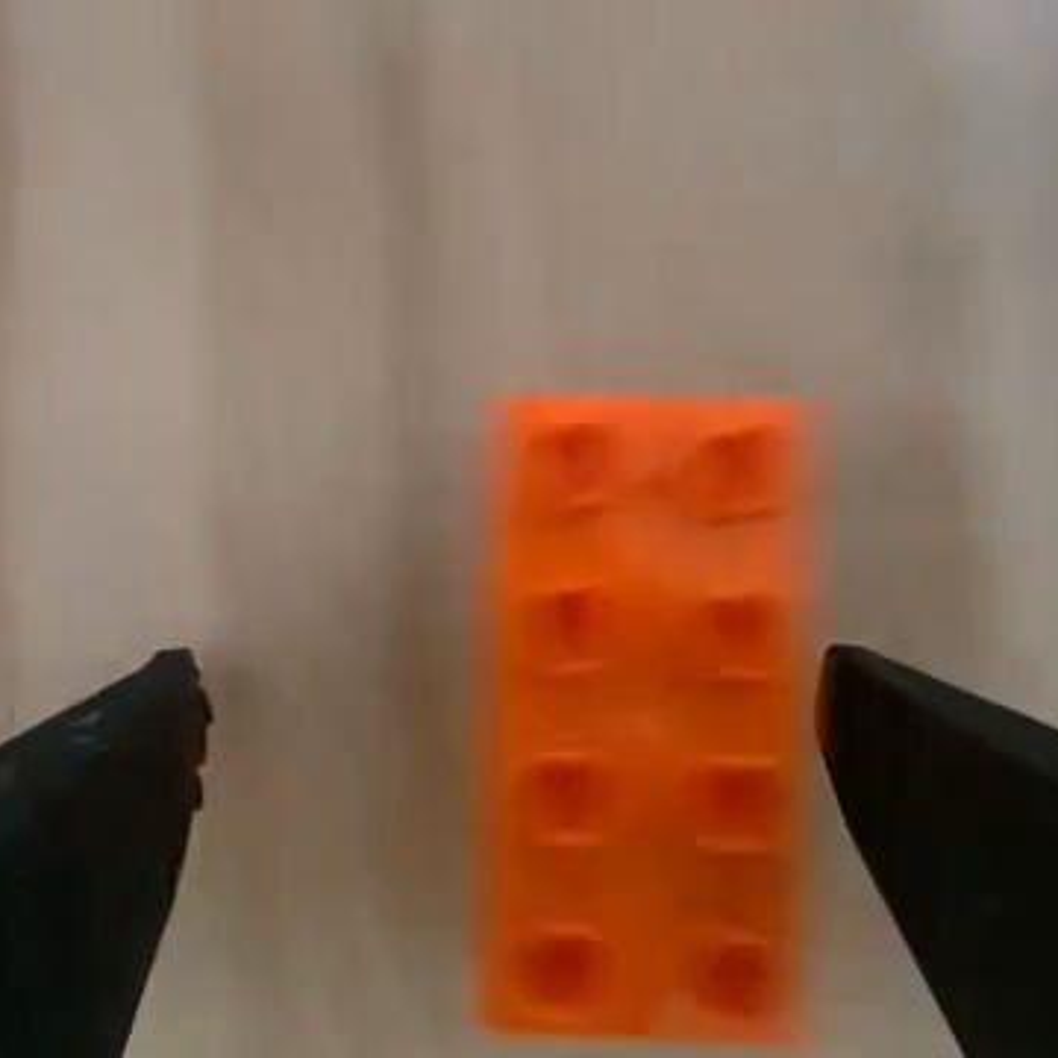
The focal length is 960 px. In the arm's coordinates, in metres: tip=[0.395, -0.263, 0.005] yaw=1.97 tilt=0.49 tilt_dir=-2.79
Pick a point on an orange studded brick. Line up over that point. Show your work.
Orange studded brick: at (653, 721)
Going straight down, the gripper lands at: (511, 704)
Offset right in the image: about 0.012 m
Offset up in the image: about -0.002 m
Image right, in the arm's axes = (cos(yaw), sin(yaw)) = (cos(1.97), sin(1.97)) = (-0.389, 0.921)
Image up, in the arm's axes = (-sin(yaw), cos(yaw)) = (-0.921, -0.389)
Move = offset right * image right + offset up * image up = 0.012 * (-0.389, 0.921) + (-0.002) * (-0.921, -0.389) = (-0.003, 0.012) m
Target = tip + move = (0.395, -0.263) + (-0.003, 0.012) = (0.392, -0.251) m
Length of the move = sqrt((-0.003)^2 + 0.012^2) = 0.012 m
Already lined up (within 0.02 m)? 0.012 < 0.02, so yes
